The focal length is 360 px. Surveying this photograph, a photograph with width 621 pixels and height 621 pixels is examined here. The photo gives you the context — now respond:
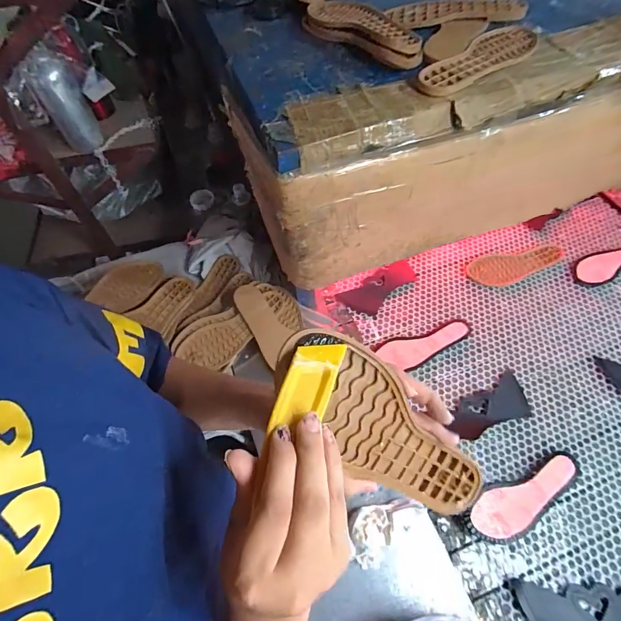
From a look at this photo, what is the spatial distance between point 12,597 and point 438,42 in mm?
792

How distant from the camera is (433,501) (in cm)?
33.1

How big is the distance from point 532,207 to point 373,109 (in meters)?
0.425

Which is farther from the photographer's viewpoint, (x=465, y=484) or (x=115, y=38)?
(x=115, y=38)

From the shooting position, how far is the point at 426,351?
2.513 ft

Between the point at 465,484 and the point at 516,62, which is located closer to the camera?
the point at 465,484

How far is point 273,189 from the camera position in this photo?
0.539 m

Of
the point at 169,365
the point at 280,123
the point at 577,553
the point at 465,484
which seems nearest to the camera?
the point at 465,484

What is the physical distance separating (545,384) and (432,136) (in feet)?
1.776

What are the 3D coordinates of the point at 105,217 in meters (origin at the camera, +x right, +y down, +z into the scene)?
(-0.647, -0.294, 1.127)

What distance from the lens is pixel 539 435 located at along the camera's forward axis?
672 mm

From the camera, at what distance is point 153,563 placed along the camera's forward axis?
8.17 inches

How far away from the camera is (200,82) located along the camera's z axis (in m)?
1.186

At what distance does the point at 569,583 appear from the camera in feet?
1.806

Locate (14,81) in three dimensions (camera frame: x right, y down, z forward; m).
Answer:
(-0.564, -0.436, 0.681)

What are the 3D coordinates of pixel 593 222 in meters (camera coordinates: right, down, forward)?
(0.739, -0.229, 0.933)

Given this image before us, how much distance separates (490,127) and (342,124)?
23.1cm

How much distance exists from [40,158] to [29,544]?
93.3 cm

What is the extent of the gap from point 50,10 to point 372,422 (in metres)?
0.887

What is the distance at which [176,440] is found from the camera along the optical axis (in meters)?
0.258

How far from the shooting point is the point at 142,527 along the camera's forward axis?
0.698 ft

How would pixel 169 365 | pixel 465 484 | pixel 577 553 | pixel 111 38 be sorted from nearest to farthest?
1. pixel 465 484
2. pixel 169 365
3. pixel 577 553
4. pixel 111 38

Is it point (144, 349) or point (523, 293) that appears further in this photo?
point (523, 293)
